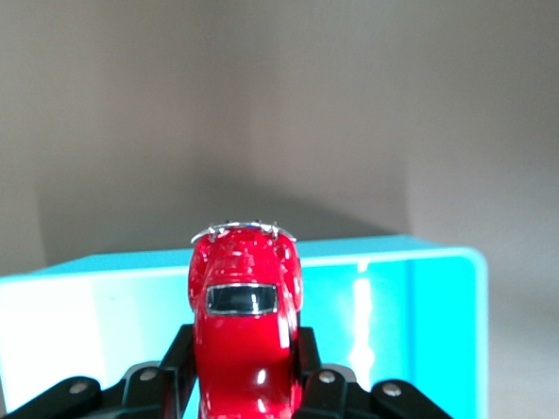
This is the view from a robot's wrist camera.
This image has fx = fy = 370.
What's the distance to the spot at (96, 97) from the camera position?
31.5 cm.
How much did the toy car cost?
Can't tell from the photo.
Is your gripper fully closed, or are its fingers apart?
Its fingers are apart, with the red toy car between them.
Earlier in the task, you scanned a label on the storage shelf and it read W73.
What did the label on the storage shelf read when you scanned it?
The shelf label read W73.
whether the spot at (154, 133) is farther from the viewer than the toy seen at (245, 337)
Yes.
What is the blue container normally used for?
Holding or storing things.
